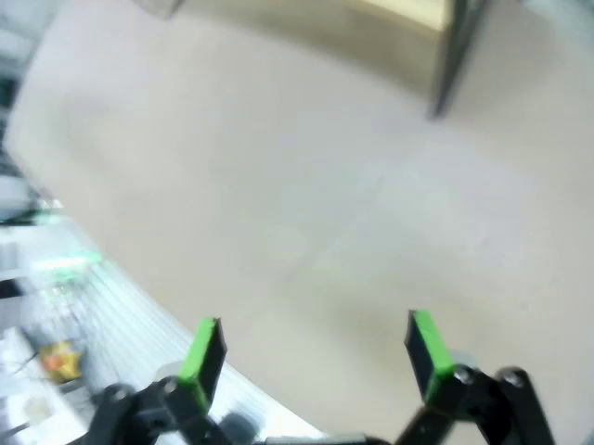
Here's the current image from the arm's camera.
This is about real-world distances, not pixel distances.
| line length pixel x=88, y=81 to pixel x=528, y=204 | 65.6cm |
| depth of pixel x=251, y=243 | 37.5cm |
| sensor-to-pixel x=187, y=142 distance | 39.4cm |
